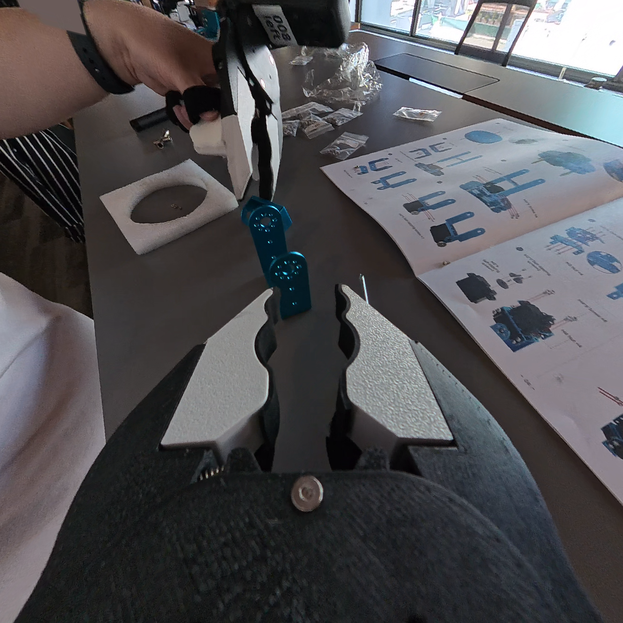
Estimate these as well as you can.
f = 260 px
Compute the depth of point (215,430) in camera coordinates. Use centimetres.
Approx. 6.5cm.

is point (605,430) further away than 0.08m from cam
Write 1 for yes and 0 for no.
1

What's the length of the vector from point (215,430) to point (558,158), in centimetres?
Approx. 41.3cm.

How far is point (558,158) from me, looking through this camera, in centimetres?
Approx. 28.3cm.

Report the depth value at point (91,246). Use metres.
Approx. 0.273m.

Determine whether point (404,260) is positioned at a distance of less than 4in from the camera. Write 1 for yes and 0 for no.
0

